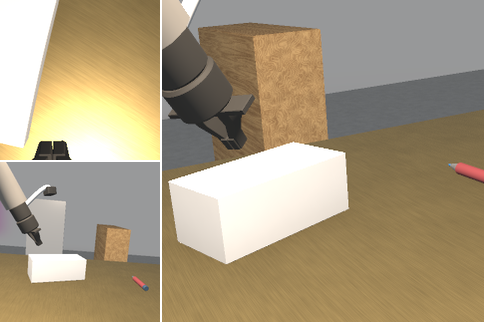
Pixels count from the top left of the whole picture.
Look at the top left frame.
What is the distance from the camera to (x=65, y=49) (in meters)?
0.300

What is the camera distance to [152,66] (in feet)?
1.049

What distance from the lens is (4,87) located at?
0.205 meters

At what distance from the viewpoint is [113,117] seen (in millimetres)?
299

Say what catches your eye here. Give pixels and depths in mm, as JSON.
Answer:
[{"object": "box", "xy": [0, 54], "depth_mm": 208}]

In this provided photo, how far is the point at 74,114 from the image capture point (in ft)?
0.952

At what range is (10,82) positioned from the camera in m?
0.206

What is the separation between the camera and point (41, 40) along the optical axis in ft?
0.712
